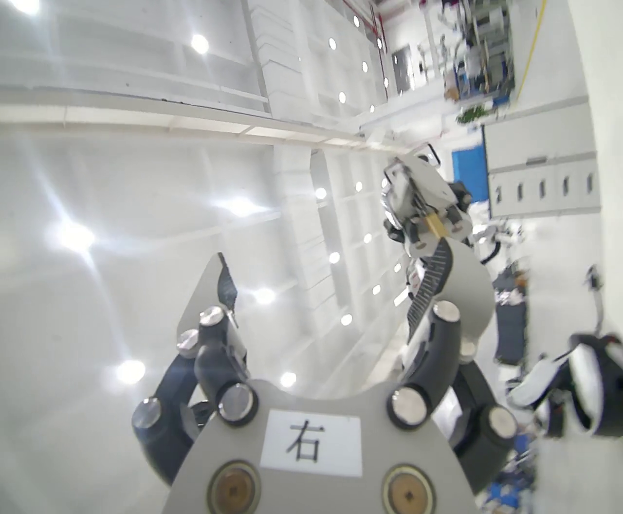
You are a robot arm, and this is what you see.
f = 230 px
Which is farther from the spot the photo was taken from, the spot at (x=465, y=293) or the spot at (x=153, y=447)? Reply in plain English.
The spot at (x=465, y=293), I'd say.
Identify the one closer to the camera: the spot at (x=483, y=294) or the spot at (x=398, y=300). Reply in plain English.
the spot at (x=483, y=294)
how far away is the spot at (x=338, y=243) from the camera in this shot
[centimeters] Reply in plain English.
Depth: 507.7 centimetres.
